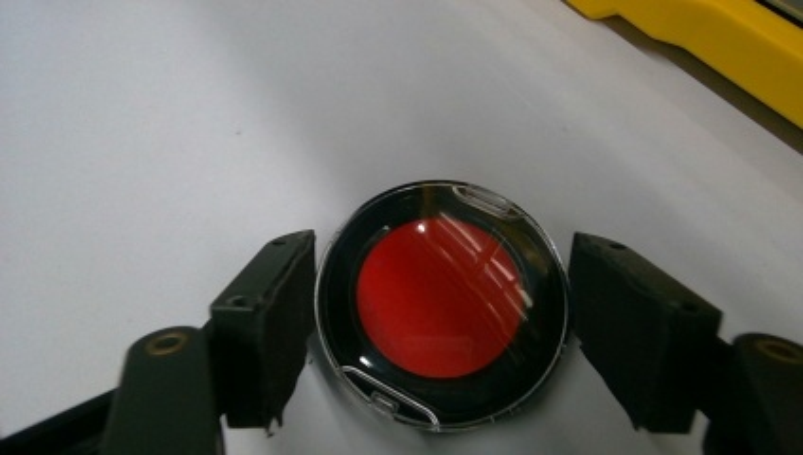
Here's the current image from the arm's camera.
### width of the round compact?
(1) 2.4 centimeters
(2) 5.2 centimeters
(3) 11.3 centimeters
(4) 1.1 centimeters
(2) 5.2 centimeters

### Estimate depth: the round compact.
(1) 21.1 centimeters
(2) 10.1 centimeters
(2) 10.1 centimeters

